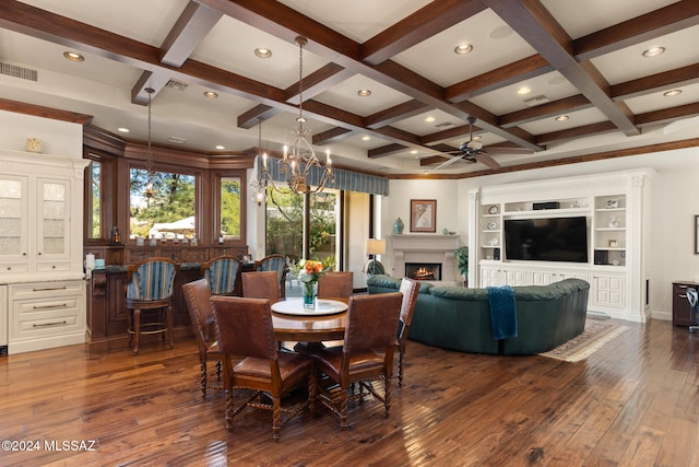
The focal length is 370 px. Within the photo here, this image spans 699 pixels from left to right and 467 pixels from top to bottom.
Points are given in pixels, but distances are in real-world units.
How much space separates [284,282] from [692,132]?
6.71m

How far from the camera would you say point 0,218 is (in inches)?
165

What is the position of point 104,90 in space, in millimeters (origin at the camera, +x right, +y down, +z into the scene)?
(-2813, -1641, 4199)

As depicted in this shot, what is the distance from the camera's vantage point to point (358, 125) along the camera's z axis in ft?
17.2

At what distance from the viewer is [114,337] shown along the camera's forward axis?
176 inches

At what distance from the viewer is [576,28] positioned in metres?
3.07

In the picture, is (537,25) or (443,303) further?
(443,303)

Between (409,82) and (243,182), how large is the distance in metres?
3.75

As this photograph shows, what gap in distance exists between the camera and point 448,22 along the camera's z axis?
2.72m

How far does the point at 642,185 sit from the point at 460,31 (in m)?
4.80

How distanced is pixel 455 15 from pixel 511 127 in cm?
355

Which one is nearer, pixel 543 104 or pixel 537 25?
pixel 537 25

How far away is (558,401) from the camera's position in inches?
118

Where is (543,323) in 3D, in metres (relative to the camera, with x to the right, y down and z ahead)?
(2.21, 1.02, 4.18)

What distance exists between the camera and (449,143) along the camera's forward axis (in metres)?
6.98

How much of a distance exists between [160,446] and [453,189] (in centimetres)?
778

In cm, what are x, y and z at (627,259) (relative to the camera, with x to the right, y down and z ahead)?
(460, 43, 605)

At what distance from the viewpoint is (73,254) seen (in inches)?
182

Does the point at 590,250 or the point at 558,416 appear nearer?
the point at 558,416

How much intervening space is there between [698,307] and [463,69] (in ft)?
15.9

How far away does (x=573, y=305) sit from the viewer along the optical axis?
4637 mm

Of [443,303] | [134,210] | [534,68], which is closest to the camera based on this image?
[534,68]

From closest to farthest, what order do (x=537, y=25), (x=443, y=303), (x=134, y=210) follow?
1. (x=537, y=25)
2. (x=443, y=303)
3. (x=134, y=210)
